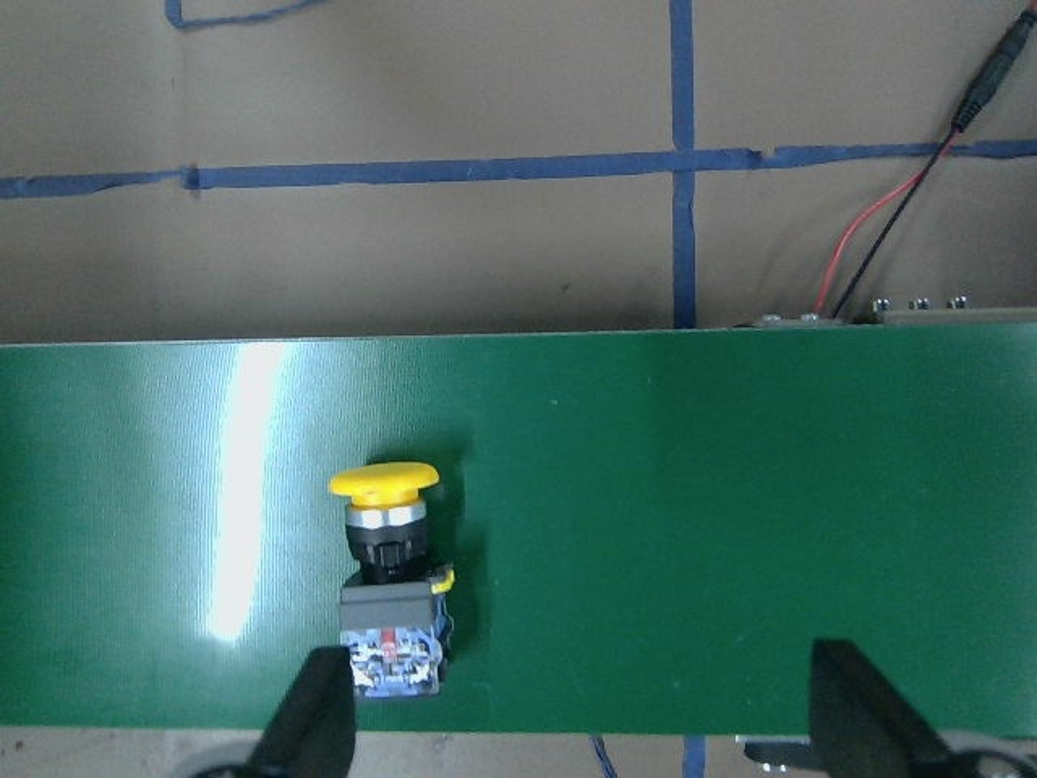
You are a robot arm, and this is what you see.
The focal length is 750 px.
- Compute the real length of the yellow button at [391, 485].
- 3.7 cm
